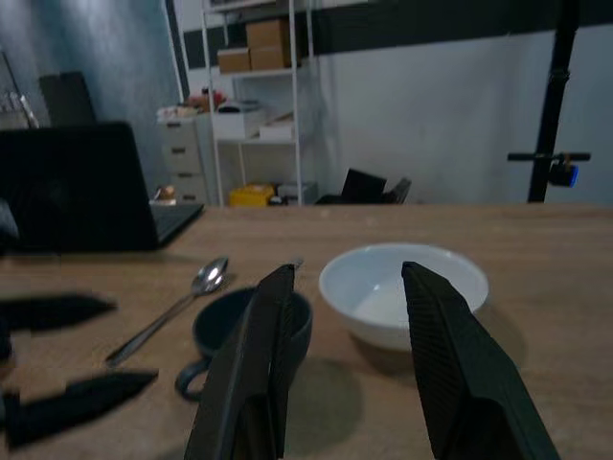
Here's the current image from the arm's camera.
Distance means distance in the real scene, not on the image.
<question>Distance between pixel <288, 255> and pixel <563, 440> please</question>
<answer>35.4 cm.</answer>
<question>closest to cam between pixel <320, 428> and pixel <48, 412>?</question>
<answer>Pixel <48, 412>.</answer>
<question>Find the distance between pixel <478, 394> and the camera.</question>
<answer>6.4 cm.</answer>
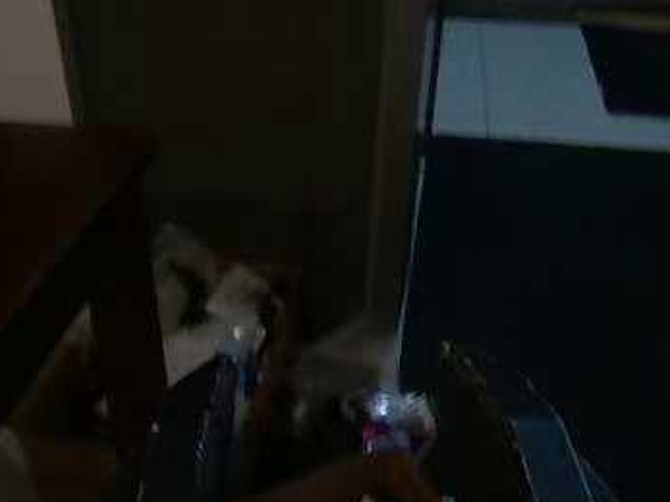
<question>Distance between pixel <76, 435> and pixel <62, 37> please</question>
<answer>53.2 cm.</answer>
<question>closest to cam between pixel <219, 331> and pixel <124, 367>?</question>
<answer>Pixel <124, 367>.</answer>
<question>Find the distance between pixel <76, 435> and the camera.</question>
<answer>97.9 cm.</answer>
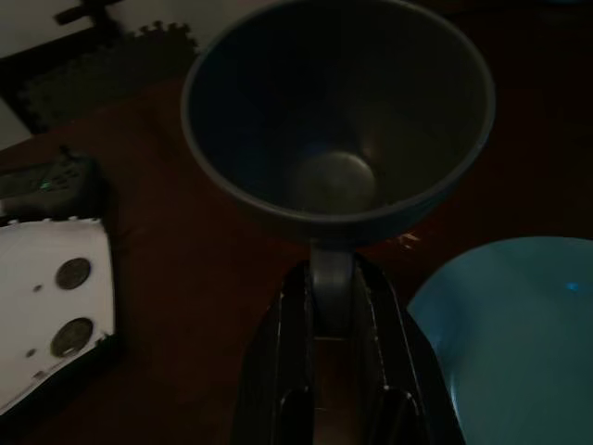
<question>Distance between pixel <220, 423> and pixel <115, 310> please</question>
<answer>11.7 cm.</answer>
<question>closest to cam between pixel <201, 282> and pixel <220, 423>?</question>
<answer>Pixel <220, 423>.</answer>
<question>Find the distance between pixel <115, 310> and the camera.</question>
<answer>27.6 cm.</answer>
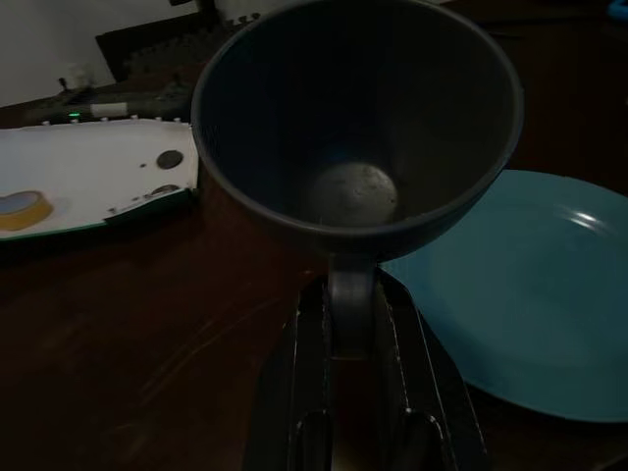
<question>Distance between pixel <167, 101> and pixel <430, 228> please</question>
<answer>44.5 cm.</answer>
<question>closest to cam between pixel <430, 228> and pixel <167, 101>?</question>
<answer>Pixel <430, 228>.</answer>
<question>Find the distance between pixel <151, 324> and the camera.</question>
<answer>28.5 cm.</answer>
